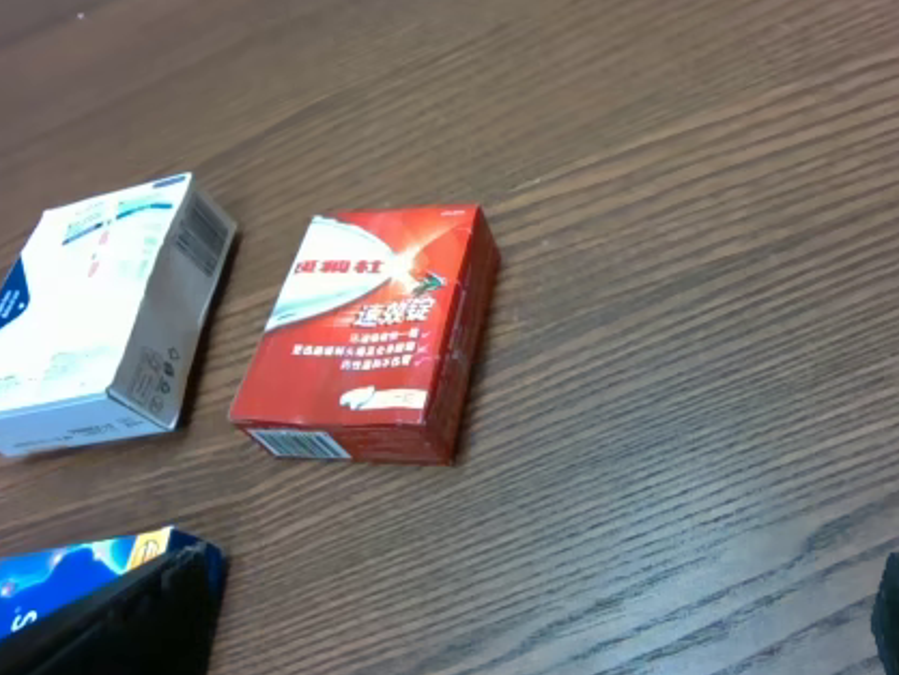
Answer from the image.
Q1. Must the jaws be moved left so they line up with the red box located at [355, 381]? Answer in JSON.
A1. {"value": true}

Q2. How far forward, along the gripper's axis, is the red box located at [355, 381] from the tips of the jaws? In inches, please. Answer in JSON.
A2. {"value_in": 4.7}

